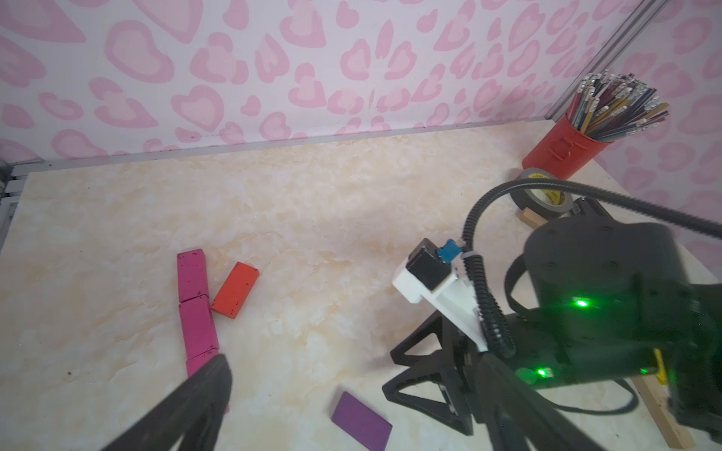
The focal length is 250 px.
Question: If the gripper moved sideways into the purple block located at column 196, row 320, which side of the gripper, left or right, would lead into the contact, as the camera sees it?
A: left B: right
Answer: A: left

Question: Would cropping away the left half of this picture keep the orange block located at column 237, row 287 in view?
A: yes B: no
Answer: B: no

